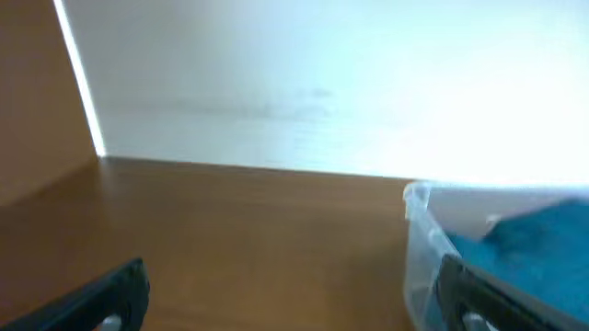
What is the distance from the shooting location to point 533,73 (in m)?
0.525

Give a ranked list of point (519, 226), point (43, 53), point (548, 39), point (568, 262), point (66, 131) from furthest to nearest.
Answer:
1. point (66, 131)
2. point (43, 53)
3. point (548, 39)
4. point (519, 226)
5. point (568, 262)

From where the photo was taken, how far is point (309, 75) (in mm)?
574

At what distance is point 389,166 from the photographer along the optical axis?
630mm

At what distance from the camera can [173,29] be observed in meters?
0.569

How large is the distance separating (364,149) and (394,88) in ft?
0.434

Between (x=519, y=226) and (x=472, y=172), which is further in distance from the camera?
(x=472, y=172)

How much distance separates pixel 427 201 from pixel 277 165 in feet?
1.219

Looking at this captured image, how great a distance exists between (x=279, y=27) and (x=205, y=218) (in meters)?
0.364

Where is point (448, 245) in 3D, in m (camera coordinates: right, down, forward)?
(0.115, 0.059, 0.224)

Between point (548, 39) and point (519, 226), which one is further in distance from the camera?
point (548, 39)

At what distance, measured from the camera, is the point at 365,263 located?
0.395 metres

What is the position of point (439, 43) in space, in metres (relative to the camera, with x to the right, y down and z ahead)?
(0.254, -0.218, 0.525)

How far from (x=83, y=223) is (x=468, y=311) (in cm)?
54.4

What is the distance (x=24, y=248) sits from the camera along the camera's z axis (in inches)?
16.21

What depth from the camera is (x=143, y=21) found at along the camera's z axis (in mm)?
570

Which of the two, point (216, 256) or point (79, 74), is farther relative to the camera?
point (79, 74)

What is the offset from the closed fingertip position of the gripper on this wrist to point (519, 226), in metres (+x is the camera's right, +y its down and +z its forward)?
(0.208, 0.022, 0.179)

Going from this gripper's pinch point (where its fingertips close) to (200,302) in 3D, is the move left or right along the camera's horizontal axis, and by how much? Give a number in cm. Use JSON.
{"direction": "left", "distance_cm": 10.7}

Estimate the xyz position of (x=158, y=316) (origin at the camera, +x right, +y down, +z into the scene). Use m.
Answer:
(-0.147, 0.161, 0.317)

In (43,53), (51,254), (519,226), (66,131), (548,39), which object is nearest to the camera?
(519,226)

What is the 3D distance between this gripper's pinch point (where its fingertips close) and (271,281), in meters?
0.291

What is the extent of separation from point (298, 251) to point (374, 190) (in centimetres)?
22.9

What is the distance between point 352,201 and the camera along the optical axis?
0.537 m

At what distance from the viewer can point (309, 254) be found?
411 millimetres

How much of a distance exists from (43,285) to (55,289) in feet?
0.064

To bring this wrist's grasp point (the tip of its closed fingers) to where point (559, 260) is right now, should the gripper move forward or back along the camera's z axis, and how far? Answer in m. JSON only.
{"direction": "forward", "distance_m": 0.135}
